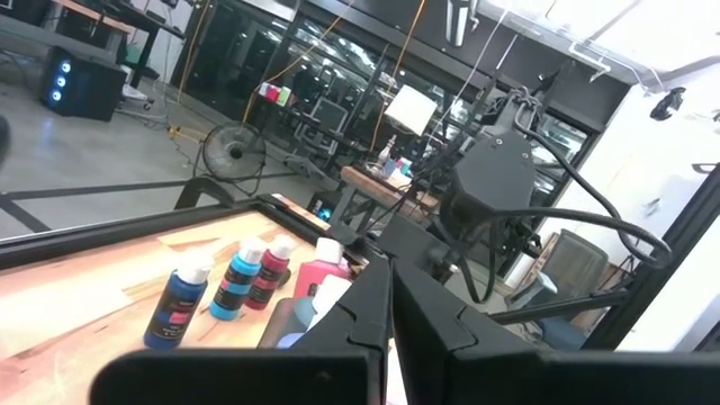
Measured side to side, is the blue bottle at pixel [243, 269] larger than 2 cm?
Yep.
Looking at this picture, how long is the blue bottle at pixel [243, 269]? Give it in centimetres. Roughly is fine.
10 cm.
